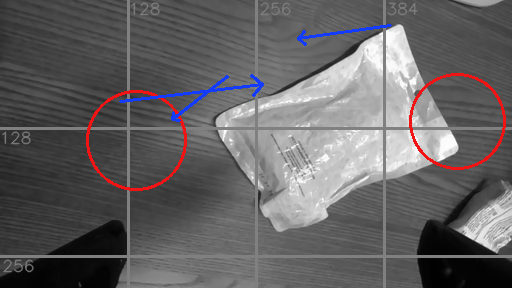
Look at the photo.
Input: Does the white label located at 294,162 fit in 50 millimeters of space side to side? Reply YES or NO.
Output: YES
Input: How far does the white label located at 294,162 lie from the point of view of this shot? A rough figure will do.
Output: 254 millimeters
